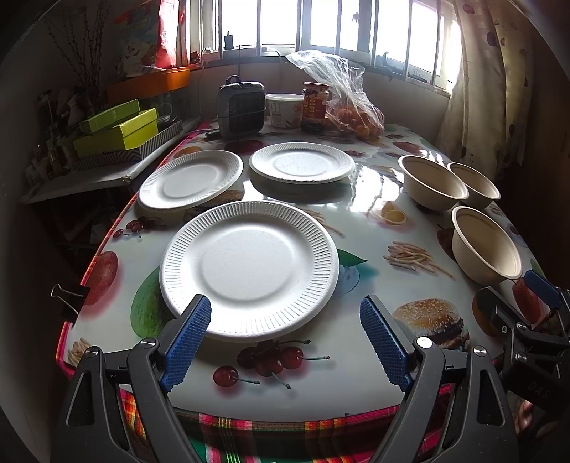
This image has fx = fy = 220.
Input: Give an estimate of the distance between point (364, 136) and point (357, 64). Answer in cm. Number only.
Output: 25.1
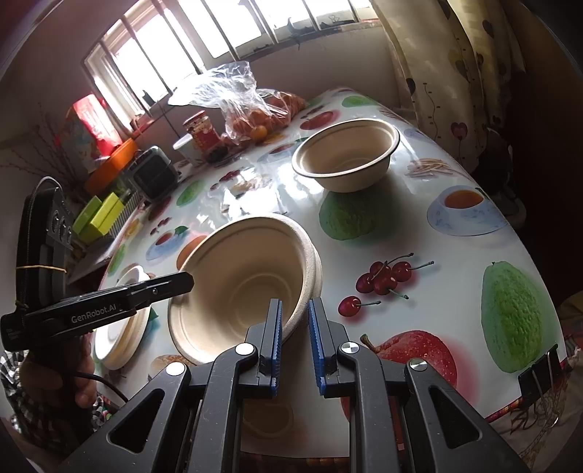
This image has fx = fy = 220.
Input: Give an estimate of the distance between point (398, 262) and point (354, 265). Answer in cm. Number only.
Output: 4.0
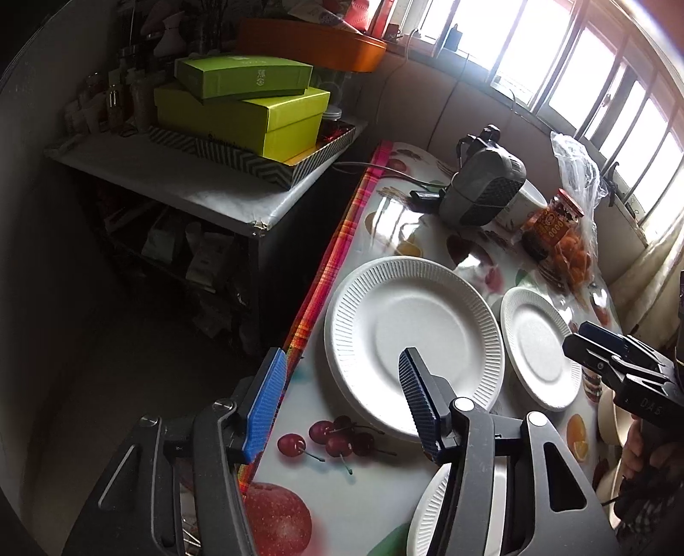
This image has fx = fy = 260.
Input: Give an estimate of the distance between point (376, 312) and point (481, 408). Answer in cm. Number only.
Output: 16.2
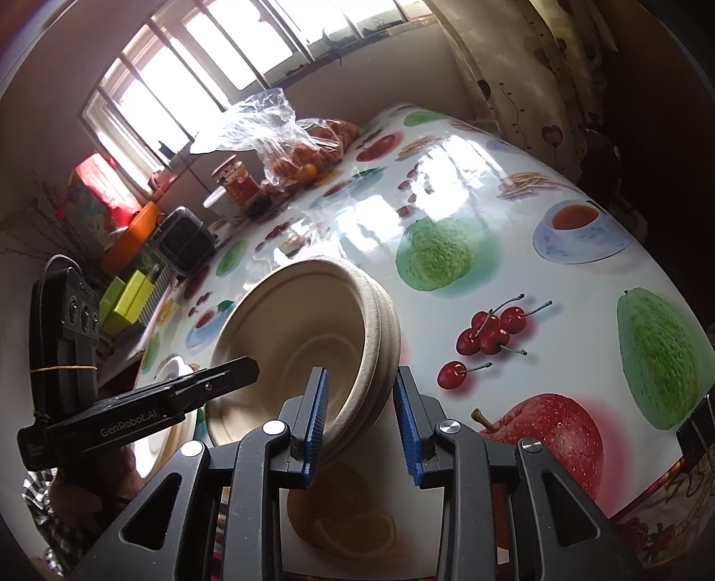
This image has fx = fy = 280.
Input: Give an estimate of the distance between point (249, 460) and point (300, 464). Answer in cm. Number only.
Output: 1.5
